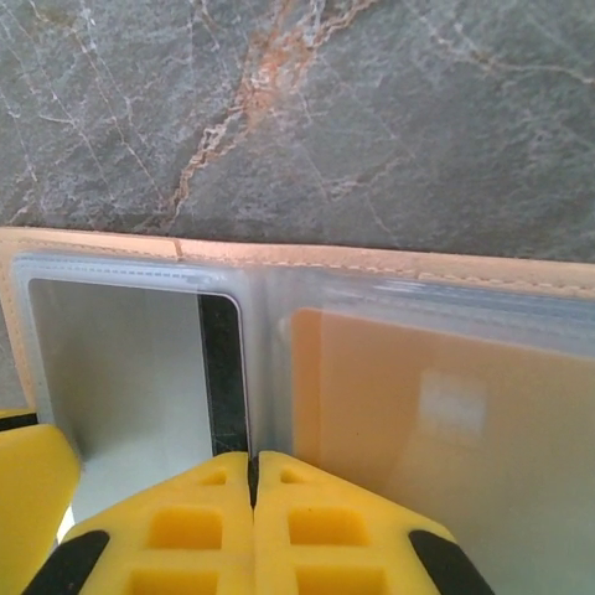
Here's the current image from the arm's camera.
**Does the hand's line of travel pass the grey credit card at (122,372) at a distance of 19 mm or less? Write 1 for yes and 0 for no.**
0

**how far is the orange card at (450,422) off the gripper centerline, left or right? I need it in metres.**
0.031 m right

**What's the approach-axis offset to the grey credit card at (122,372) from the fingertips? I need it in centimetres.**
2.3 cm

